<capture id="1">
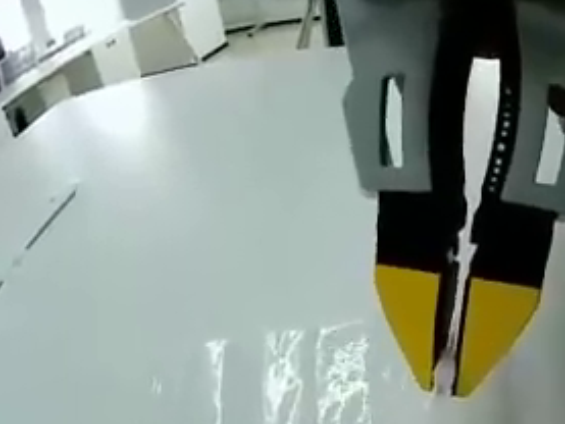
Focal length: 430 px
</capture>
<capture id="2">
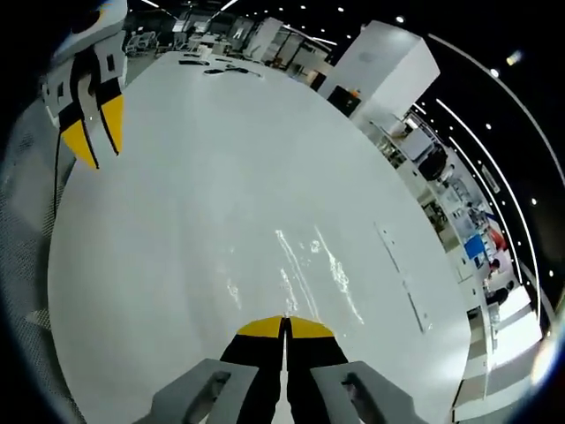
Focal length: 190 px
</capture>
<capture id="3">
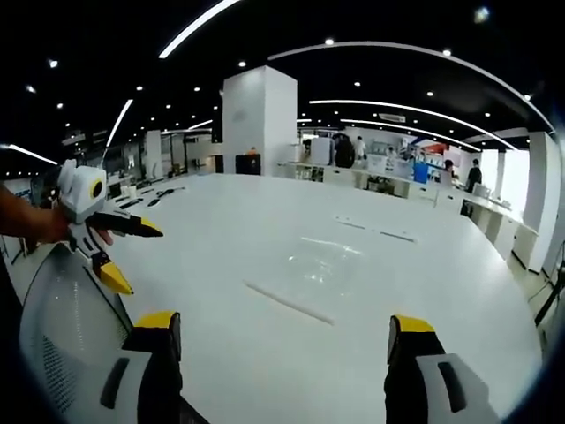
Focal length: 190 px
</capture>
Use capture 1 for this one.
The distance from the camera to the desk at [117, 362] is 28.2 cm.
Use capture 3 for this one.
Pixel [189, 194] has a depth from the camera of 92.7 cm.
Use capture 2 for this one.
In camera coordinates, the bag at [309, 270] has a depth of 24.5 cm.
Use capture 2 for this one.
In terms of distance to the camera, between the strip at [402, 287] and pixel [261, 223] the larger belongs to the strip at [402, 287].
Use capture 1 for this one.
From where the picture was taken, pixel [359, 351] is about 23.6 cm away.
